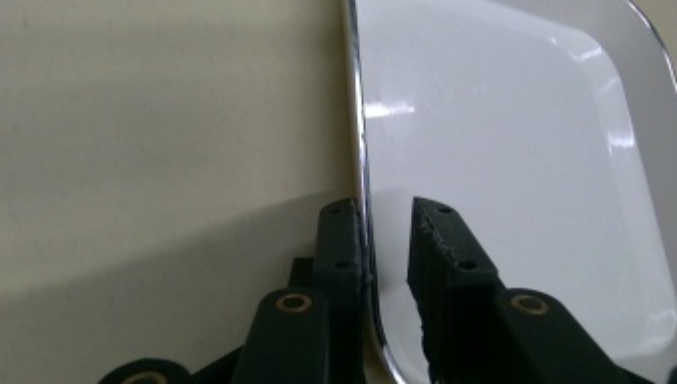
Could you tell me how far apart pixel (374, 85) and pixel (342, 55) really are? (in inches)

Approximately 0.5 in.

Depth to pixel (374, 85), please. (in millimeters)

Approximately 139 mm.

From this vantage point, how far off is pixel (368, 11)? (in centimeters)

Approximately 15.1 cm.

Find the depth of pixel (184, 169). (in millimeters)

Approximately 114 mm.

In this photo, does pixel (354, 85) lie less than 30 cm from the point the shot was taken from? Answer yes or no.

Yes.

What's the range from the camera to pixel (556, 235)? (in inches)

Approximately 6.3 in.

